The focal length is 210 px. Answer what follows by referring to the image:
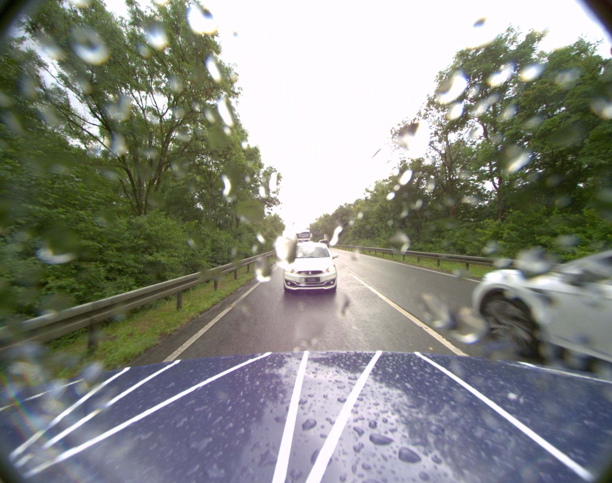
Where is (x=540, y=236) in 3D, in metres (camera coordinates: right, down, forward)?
(9.85, -0.29, 9.08)

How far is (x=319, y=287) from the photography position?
6436 millimetres

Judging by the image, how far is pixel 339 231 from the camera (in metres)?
55.2

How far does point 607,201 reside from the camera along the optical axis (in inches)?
425

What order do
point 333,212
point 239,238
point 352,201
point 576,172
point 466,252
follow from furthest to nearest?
point 352,201, point 333,212, point 239,238, point 466,252, point 576,172

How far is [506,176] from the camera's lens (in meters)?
8.91

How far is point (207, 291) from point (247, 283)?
1425mm

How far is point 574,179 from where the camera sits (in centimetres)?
965

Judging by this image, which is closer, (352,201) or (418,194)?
(418,194)

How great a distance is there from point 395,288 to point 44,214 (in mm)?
9614

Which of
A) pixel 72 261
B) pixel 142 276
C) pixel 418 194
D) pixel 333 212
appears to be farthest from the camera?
pixel 333 212

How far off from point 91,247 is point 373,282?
8.41 meters

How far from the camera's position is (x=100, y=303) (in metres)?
4.51

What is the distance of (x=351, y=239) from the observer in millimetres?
39797

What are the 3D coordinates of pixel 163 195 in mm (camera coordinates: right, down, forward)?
(-10440, -3532, 15616)

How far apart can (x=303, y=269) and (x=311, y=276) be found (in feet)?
1.13

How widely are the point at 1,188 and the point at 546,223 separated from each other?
53.1 feet

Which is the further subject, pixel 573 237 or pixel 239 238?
pixel 239 238

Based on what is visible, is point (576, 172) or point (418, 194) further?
point (418, 194)

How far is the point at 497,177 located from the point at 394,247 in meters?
11.1

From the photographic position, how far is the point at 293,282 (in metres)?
5.92

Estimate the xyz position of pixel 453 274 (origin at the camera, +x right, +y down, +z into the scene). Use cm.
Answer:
(642, 134, 941)

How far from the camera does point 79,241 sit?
4591 mm
